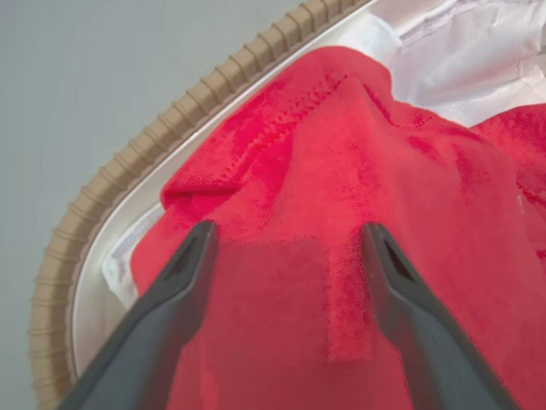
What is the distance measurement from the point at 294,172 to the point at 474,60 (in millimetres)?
150

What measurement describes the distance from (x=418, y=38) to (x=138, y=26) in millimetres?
234

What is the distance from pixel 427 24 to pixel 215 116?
119 millimetres

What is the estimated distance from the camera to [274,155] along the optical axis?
0.374 ft

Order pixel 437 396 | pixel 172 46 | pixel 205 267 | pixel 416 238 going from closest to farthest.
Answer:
pixel 437 396, pixel 205 267, pixel 416 238, pixel 172 46

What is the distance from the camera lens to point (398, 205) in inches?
4.20

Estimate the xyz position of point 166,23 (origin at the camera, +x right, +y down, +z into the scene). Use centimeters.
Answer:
(-8.9, -15.3, 30.4)

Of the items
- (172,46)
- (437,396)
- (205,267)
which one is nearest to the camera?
(437,396)

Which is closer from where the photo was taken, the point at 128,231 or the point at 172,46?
the point at 128,231

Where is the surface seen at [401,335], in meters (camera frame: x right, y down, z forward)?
(0.028, 0.028, 0.077)

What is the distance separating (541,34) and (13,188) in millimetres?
368

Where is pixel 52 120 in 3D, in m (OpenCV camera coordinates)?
(-0.177, -0.068, 0.290)

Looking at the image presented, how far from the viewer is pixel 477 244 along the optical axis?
0.12 m

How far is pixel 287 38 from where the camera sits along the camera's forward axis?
0.13m

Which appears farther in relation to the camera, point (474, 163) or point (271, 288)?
point (474, 163)

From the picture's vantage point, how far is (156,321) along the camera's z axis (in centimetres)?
7.3

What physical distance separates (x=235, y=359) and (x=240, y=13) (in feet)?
0.95

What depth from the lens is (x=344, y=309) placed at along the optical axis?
98 millimetres

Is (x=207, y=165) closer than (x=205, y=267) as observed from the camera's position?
No

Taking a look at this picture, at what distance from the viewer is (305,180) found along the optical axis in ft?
0.35

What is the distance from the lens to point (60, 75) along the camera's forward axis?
29.7cm

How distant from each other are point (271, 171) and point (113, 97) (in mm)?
233

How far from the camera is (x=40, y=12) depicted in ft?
1.01
